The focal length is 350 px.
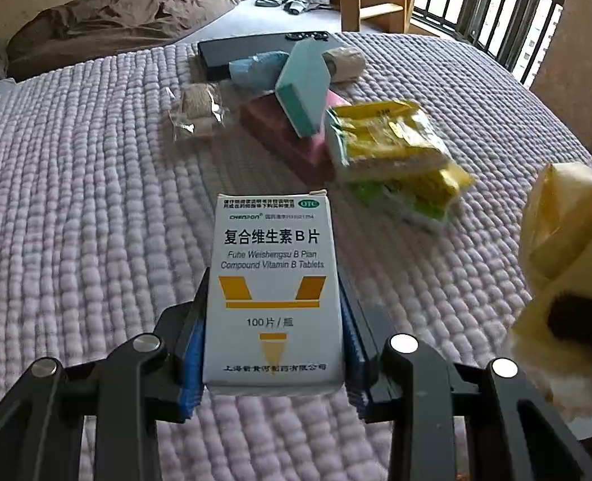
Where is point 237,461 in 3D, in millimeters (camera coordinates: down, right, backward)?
(103, -24, -135)

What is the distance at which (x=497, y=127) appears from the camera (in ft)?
1.010

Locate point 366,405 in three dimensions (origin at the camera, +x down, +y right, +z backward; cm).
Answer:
(3.6, 1.6, -6.9)

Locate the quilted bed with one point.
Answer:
(79, 225)

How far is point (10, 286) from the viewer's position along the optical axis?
159 millimetres

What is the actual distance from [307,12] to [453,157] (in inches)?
60.70

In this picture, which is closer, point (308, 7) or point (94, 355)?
point (94, 355)

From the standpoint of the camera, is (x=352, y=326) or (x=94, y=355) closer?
(x=352, y=326)

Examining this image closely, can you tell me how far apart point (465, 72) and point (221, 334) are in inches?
17.55

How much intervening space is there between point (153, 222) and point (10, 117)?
23.6 cm

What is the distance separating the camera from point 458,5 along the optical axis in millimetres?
1572

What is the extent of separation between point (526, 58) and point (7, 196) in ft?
6.197

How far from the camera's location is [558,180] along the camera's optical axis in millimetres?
107

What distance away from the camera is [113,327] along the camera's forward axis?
0.532 feet

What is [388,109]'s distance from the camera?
210mm

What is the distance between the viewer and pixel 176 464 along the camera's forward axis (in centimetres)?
12.9

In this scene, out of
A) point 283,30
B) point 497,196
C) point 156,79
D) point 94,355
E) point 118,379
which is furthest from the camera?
point 283,30

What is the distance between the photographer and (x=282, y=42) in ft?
1.074
